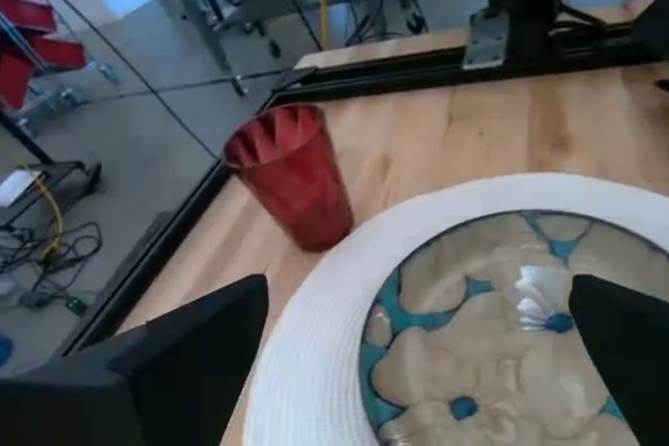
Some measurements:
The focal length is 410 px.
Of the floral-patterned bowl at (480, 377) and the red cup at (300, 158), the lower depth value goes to the floral-patterned bowl.
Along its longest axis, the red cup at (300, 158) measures 0.133m.
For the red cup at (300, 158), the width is 0.078m.
